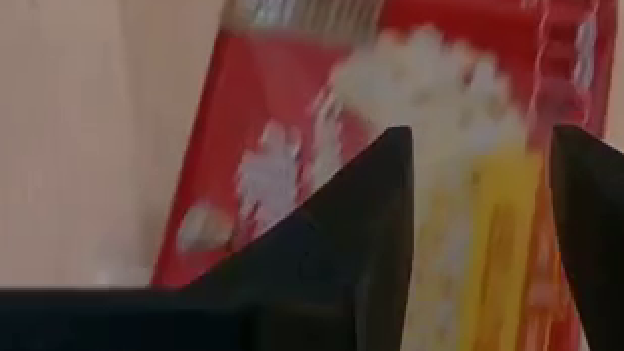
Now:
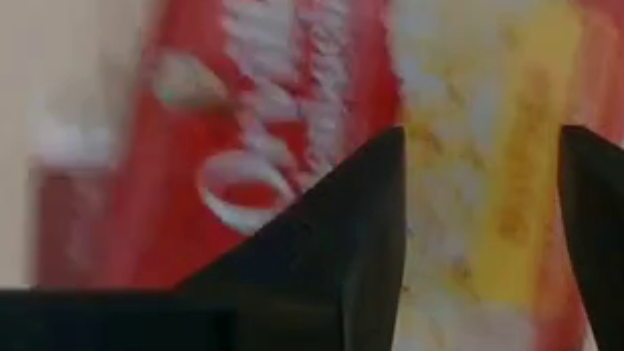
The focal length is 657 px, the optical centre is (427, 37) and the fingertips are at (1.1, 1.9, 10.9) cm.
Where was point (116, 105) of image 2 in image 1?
[148, 256]
